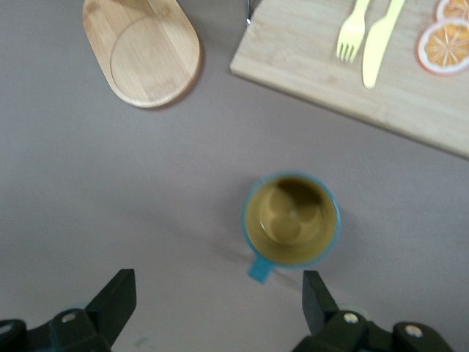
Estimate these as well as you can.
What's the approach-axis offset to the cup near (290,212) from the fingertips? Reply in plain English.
Something like 0.121 meters.

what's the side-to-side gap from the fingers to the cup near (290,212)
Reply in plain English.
My estimate is 0.064 meters right.

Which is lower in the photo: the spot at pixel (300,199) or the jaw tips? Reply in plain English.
In the photo, the jaw tips appear lower than the spot at pixel (300,199).

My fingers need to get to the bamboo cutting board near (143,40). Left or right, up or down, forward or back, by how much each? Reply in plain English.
Roughly 0.115 meters left, 0.229 meters up and 0.237 meters forward.

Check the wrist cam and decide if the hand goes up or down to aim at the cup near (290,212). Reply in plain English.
Head up to aim at the cup near (290,212).

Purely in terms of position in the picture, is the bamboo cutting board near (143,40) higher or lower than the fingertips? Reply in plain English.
In the picture, the bamboo cutting board near (143,40) appears higher than the fingertips.

